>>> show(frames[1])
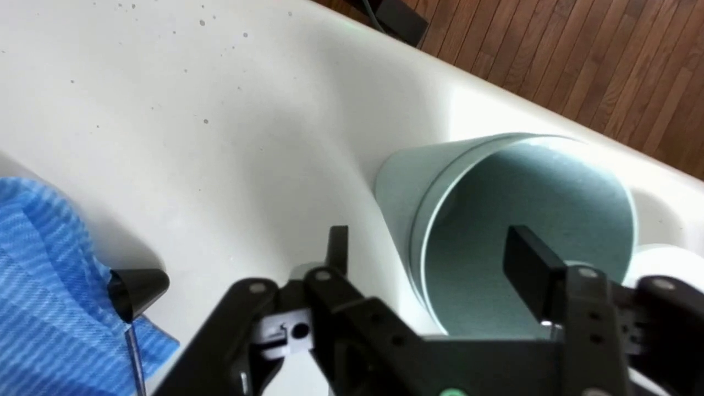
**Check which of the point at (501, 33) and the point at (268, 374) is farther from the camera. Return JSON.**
{"result": "point at (501, 33)"}

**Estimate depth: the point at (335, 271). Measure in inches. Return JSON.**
{"result_in": 4.8}

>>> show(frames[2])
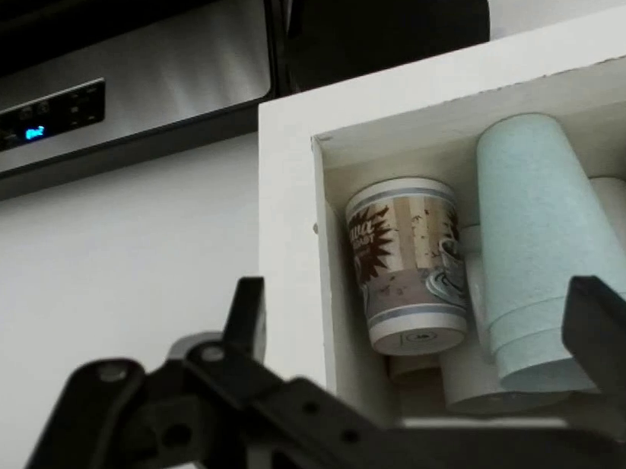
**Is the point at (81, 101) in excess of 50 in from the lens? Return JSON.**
{"result": false}

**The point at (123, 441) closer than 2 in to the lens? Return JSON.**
{"result": false}

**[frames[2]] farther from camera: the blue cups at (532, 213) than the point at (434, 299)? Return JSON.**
{"result": false}

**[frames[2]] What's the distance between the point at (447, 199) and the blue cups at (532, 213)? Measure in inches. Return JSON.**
{"result_in": 4.3}

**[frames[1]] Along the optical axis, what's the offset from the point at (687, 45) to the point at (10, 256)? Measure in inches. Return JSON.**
{"result_in": -44.8}

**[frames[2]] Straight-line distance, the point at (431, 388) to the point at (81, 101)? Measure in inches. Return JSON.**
{"result_in": 24.1}

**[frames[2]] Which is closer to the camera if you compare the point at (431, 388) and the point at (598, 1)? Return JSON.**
{"result": "point at (431, 388)"}

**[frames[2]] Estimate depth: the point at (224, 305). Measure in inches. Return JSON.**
{"result_in": 29.1}

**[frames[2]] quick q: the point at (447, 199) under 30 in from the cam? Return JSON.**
{"result": true}

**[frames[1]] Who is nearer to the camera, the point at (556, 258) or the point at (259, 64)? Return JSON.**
{"result": "point at (556, 258)"}

